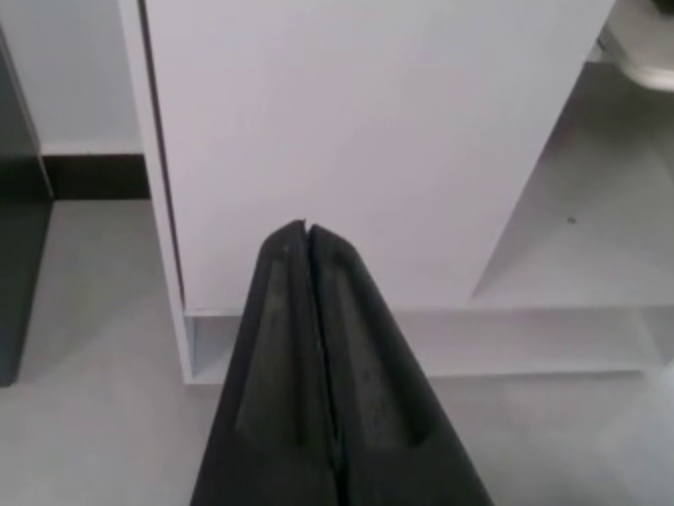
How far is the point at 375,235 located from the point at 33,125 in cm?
44.4

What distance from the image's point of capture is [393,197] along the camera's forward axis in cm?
46.9

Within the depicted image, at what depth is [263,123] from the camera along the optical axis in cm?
40.5

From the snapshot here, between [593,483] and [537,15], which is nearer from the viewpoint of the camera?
[537,15]

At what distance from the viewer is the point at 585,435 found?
2.180 ft

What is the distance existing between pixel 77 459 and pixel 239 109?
0.39 metres

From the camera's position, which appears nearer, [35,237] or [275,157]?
[275,157]

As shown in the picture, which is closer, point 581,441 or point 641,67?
point 641,67

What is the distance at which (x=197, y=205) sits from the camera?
451 mm

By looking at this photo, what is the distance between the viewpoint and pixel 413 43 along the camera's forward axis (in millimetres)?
375

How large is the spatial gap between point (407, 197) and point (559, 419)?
332 millimetres

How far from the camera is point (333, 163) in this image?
1.433 feet

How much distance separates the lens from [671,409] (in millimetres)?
692

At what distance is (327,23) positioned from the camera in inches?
14.11

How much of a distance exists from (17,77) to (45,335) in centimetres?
27.5

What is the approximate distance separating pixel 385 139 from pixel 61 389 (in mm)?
423

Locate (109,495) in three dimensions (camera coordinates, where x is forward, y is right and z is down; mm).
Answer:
(570, -209, 223)

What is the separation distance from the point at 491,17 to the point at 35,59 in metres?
0.48

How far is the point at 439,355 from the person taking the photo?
0.68 meters

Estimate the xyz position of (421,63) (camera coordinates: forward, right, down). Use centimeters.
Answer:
(38.6, 4.7, -10.9)

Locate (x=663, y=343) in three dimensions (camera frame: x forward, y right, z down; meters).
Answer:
(0.691, 0.322, 0.090)
